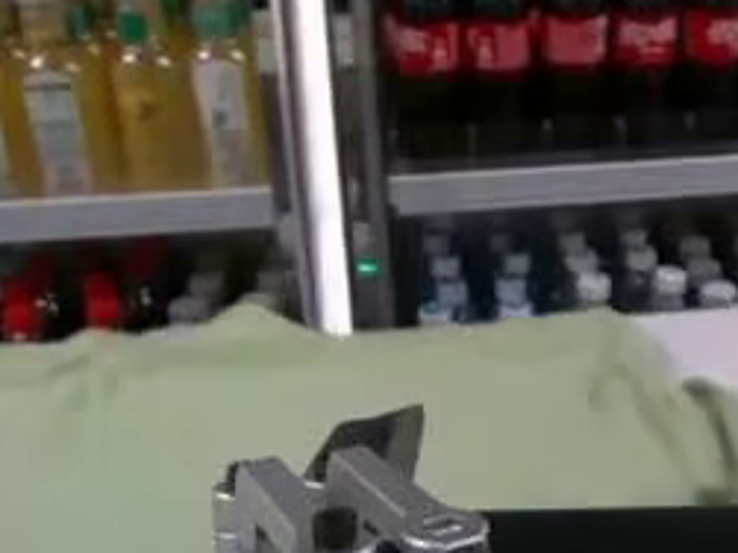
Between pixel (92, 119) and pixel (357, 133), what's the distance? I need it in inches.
9.7 in.
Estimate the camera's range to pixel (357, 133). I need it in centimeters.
87.8 cm.
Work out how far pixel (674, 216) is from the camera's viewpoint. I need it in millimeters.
1141 mm.
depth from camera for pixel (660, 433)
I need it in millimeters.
382 mm.
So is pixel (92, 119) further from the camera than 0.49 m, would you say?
Yes.
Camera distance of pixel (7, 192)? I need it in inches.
38.4 in.
